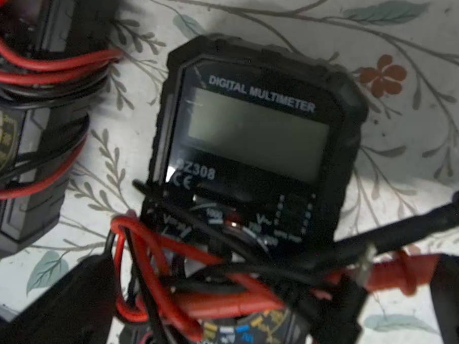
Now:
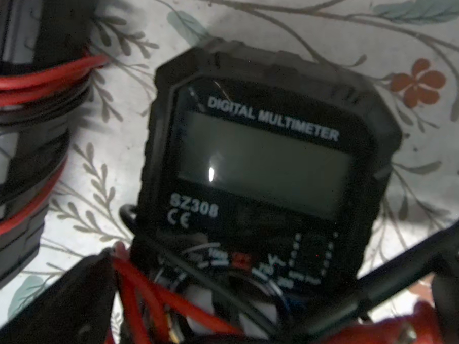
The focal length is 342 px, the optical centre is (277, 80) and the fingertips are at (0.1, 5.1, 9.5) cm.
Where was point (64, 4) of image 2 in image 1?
[91, 6]
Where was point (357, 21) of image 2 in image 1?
[330, 22]
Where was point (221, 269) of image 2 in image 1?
[213, 222]
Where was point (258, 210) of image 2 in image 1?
[249, 174]
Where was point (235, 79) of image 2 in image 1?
[231, 60]
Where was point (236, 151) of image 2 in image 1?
[231, 122]
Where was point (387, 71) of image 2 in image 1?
[357, 65]
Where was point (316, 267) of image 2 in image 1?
[297, 226]
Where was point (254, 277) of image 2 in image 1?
[244, 235]
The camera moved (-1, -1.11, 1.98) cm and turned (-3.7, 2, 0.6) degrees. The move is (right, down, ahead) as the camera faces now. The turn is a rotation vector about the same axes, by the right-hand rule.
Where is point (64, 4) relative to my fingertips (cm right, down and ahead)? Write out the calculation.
Match in image 1: (91, 6)
Lens distortion: small
Without the rotation = (91, 6) rotated by (3.7, -2, -0.6) degrees = (71, -17)
Disparity in y = -17 - 4 = -21 px
Pixels from centre = -17 - 80 = -97 px
Depth = (focal length * move down - pixels from centre * move ahead) / disparity = (342 * (-1.11) - (-97) * 1.98) / (-21) = (-379.62 - (-192.06)) / (-21) = -187.56 / (-21) = 8.9 cm
Right of the camera = (x - centre x) * depth / focal length = (64 - 277) * 8.9 / 342 = -5.5 cm
Down from the camera = (y - centre y) * depth / focal length = (4 - 80) * 8.9 / 342 = -2.0 cm
Offset = (right, down, depth) - fingertips = (-5.5, -2.0, 8.9) - (0.1, 5.1, 9.5) = (-5.6, -7.1, -0.6) cm
Is that point where the fingertips would close? no
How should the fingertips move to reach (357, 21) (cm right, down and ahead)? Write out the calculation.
Match in image 1: (330, 22)
Lens distortion: small
Without the rotation = (330, 22) rotated by (3.7, -2, -0.6) degrees = (318, -1)
Disparity in x = 318 - 357 = -39 px
Pixels from centre = 318 - 277 = 41 px
Depth = (focal length * move right - pixels from centre * move ahead) / disparity = (342 * (-1) - 41 * 1.98) / (-39) = (-342 - 81.18) / (-39) = -423.18 / (-39) = 10.9 cm
Right of the camera ≈ 2.5 cm
Down from the camera ≈ -1.7 cm
Offset = (right, down, depth) - fingertips = (2.5, -1.7, 10.9) - (0.1, 5.1, 9.5) = (2.4, -6.8, 1.4) cm
Is that point where the fingertips would close? no
